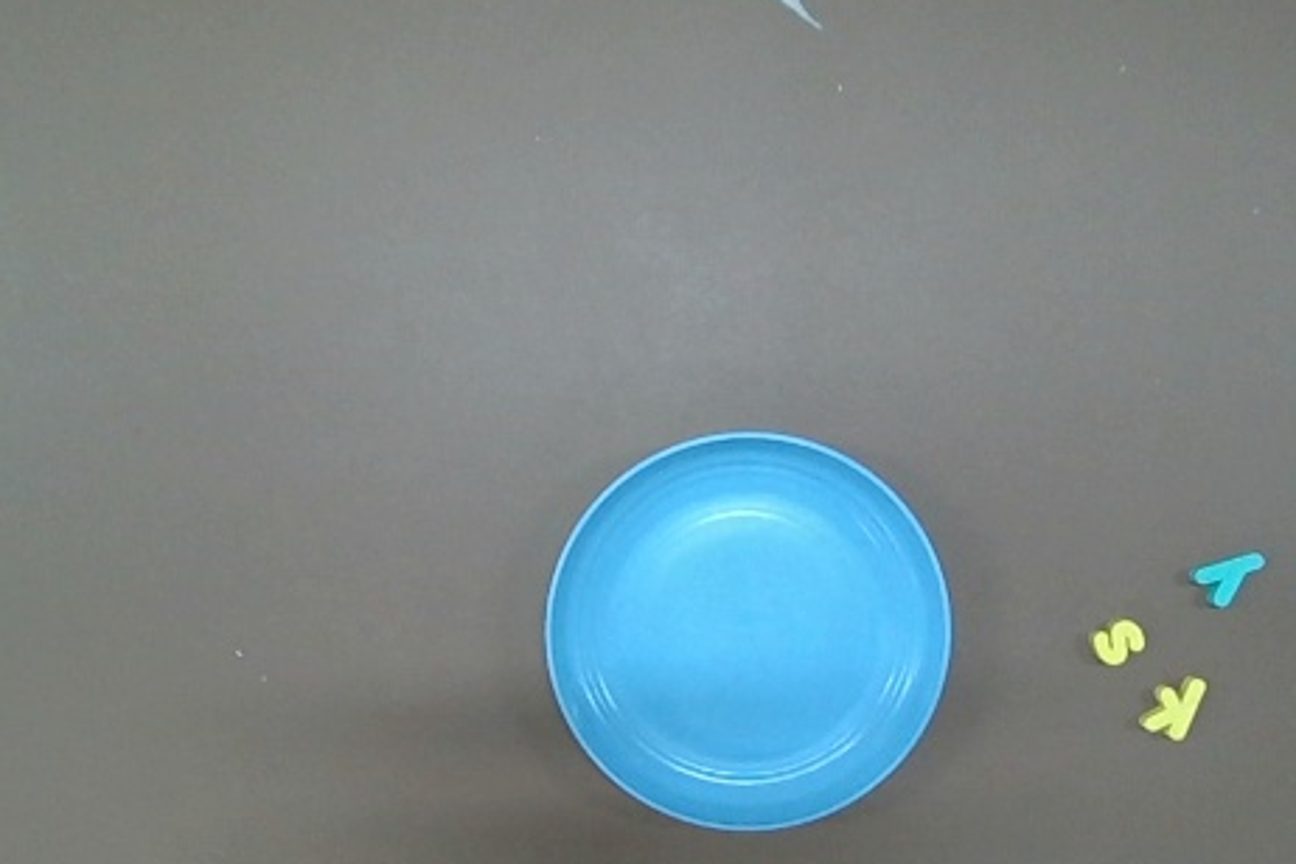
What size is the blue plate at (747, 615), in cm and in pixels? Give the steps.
Actual size ≈ 19.6 cm
Opposite edges: (548, 631), (949, 631)
Size in the image = 949 − 548 = 401 px
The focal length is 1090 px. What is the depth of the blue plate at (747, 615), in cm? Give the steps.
Depth = focal length × actual size ÷ size in the image = 1090 × 19.6 ÷ 401 = 53.3 cm
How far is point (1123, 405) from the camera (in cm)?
54.0
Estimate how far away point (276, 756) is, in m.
0.568
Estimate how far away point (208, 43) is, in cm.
53.5
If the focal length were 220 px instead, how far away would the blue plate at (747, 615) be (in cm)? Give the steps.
Depth = focal length × actual size ÷ size in the image = 220 × 19.6 ÷ 401 = 10.8 cm
